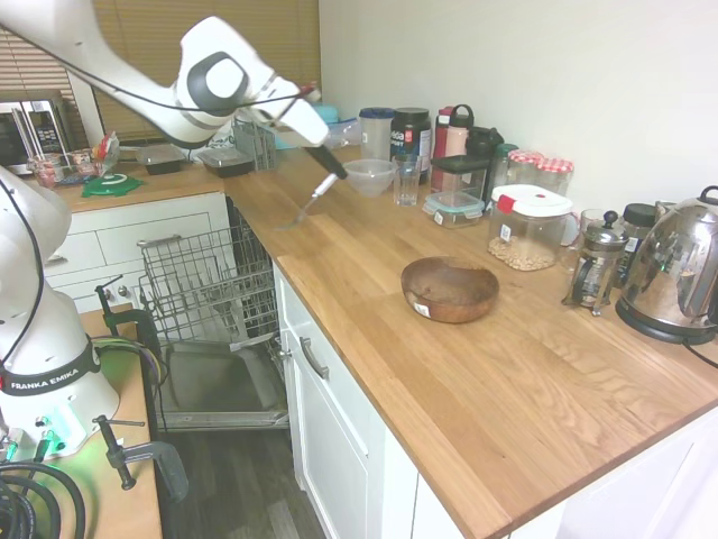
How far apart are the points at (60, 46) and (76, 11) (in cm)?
6.3
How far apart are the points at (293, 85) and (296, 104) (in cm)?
3.0
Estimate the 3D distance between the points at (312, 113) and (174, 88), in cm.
21.9
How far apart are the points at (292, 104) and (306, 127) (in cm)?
4.4
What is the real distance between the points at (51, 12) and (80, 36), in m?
0.043
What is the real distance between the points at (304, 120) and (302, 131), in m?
0.018
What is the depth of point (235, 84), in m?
0.668
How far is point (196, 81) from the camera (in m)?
0.643
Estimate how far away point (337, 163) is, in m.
0.857
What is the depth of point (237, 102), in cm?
67.7
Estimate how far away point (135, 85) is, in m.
0.682
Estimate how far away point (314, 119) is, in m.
0.731
